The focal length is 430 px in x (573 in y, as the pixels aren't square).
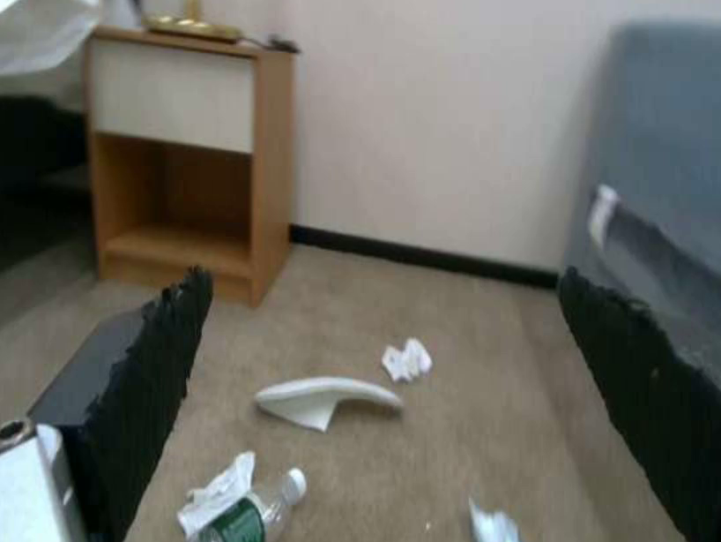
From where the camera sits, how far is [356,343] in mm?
935

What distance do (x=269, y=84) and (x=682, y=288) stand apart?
2.677ft

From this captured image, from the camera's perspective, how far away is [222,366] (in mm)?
812

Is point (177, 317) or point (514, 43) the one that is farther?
point (514, 43)

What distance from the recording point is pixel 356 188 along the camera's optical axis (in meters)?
1.287

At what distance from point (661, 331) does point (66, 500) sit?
115 mm

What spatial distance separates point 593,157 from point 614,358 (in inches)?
46.58

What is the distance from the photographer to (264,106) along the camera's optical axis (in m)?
0.928

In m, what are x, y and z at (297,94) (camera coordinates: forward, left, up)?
(1.250, 0.184, 0.383)

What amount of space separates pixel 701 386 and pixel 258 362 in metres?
0.809

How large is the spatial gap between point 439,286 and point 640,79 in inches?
23.58

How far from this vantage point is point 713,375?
0.081m

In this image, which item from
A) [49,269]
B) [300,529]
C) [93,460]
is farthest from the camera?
[49,269]

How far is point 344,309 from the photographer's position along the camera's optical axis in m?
1.051

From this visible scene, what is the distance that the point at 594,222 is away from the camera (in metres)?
0.952

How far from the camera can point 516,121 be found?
1205mm

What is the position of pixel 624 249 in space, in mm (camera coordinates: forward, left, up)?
(823, -505, 31)

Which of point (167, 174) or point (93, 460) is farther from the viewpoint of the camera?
point (167, 174)

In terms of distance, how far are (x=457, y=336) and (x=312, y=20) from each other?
762 mm

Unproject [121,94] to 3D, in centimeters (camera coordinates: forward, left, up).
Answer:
(90.1, 50.8, 28.0)

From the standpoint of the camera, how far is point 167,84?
2.916ft

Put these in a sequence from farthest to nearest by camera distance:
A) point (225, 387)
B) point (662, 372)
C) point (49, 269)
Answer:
point (49, 269)
point (225, 387)
point (662, 372)

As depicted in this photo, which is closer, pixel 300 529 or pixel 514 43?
pixel 300 529
